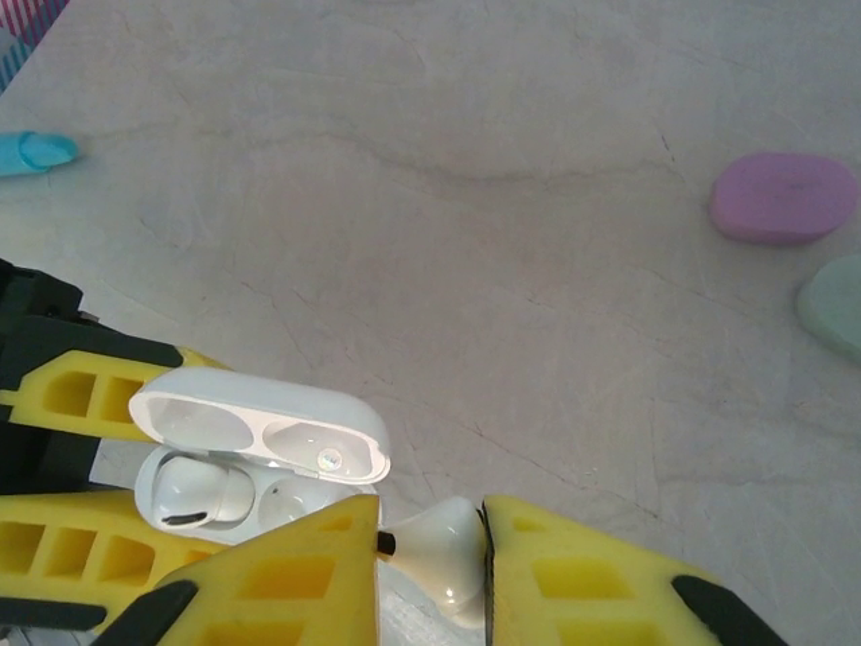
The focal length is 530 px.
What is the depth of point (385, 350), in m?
0.321
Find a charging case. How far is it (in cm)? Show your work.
Pixel: (310, 444)
Endpoints: (161, 444), (372, 485)
Size in the image = sqrt((372 - 161)**2 + (485 - 444)**2) = 215 px
Actual size ~ 5.1 cm
Distance from the camera = focal length * actual size / size in the image = 530 * 5.1 / 215 = 12.6 cm
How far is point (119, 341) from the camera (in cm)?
13.1
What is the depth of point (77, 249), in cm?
41.5
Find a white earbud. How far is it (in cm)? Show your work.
Pixel: (195, 491)
Endpoints: (154, 493), (253, 493)
Size in the image = 253 - 154 = 99 px
Actual size ~ 2.1 cm
Distance from the camera = focal length * actual size / size in the image = 530 * 2.1 / 99 = 11.2 cm
